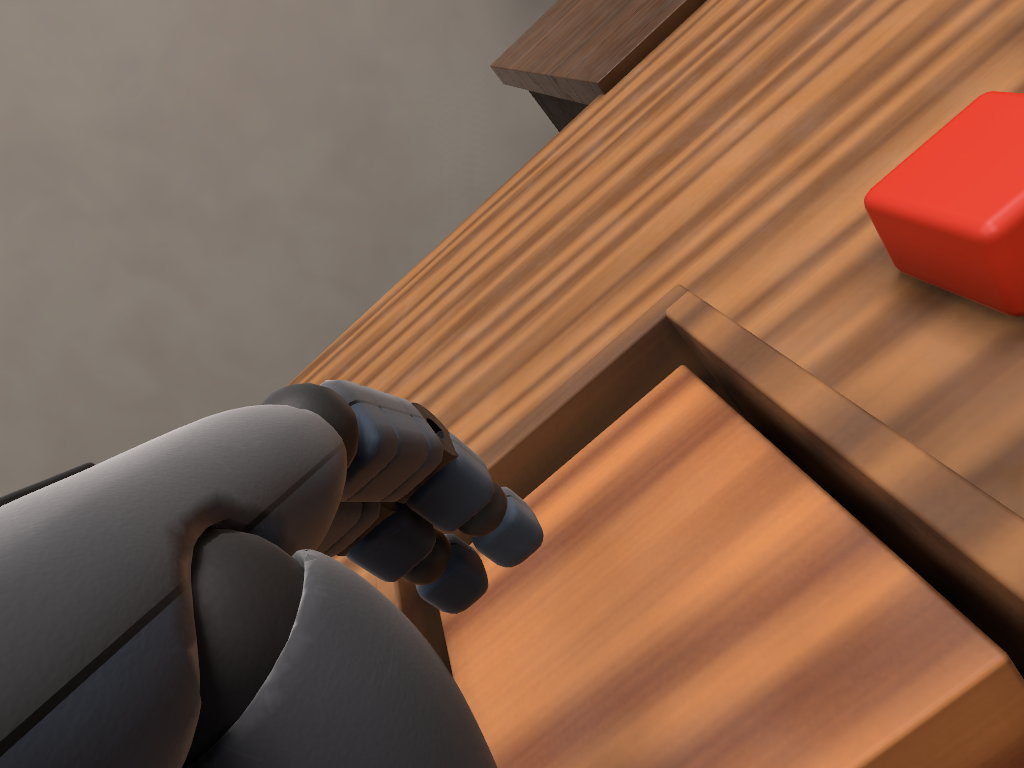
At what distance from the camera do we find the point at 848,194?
1.536 ft

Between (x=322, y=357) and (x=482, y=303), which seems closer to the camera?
(x=482, y=303)

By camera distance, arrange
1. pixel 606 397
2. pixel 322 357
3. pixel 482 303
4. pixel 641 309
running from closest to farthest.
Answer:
1. pixel 606 397
2. pixel 641 309
3. pixel 482 303
4. pixel 322 357

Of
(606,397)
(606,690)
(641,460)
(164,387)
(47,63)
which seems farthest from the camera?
(164,387)

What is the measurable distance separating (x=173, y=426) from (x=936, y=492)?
227.9 cm

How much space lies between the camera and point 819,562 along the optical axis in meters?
0.21

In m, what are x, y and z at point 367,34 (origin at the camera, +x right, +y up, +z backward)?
(-0.378, 0.913, -1.807)

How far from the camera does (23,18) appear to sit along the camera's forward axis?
1622 mm

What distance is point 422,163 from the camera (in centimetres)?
198.1

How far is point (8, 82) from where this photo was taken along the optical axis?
1668mm

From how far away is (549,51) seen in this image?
48.54 inches

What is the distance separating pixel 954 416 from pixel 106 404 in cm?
224.6

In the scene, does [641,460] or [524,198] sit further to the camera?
[524,198]

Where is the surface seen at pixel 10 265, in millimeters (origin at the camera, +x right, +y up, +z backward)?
(-1335, 315, -1841)

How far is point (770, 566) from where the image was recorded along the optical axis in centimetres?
21.9

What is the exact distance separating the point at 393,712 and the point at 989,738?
0.18m

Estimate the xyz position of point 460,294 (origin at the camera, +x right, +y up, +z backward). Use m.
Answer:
(-0.060, 0.105, -0.812)

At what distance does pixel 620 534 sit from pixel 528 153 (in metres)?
1.92

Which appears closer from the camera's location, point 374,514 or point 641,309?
point 374,514

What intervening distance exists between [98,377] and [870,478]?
2.25 meters

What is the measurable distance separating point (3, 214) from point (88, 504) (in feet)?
7.18

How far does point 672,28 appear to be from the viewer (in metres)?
0.92

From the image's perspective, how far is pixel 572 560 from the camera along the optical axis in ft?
0.91
